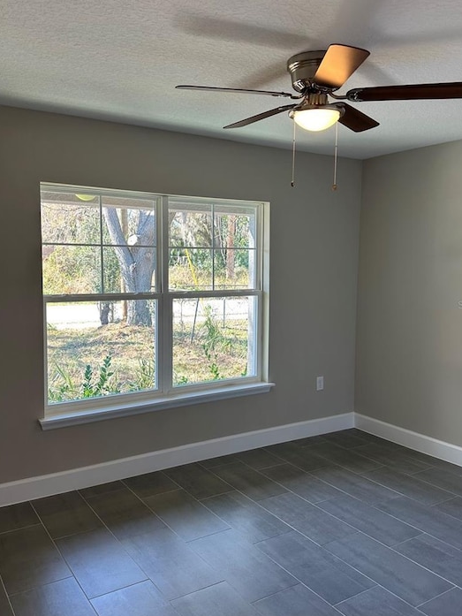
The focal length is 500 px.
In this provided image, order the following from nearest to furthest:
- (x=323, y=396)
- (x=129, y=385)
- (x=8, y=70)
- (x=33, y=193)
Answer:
(x=8, y=70), (x=33, y=193), (x=129, y=385), (x=323, y=396)

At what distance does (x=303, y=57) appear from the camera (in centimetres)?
209

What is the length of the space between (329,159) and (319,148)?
0.91ft

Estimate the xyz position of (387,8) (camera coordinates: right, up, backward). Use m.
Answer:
(0.54, 1.04, -1.73)

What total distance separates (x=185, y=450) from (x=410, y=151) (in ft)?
9.60

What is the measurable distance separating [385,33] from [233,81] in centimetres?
82

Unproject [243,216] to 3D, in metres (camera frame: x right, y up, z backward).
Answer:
(0.10, 0.72, -3.94)

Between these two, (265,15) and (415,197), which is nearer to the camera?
(265,15)

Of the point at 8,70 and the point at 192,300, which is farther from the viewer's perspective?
the point at 192,300

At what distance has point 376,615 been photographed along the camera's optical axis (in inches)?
84.0

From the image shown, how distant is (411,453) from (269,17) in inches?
132

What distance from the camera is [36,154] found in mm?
2975

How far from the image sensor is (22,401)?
3023mm

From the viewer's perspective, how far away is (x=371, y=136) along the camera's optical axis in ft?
11.6

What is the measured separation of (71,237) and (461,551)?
2.89 meters

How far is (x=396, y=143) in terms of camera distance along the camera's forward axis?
378 cm

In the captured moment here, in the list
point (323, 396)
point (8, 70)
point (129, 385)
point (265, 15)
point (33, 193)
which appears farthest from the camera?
point (323, 396)

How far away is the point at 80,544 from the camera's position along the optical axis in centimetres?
260

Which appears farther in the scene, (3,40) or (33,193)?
(33,193)

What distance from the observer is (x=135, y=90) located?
260 centimetres

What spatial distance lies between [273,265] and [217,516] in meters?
1.95

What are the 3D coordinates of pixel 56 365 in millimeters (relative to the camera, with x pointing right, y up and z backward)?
(-1143, -375, -3214)

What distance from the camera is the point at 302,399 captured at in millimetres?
4274
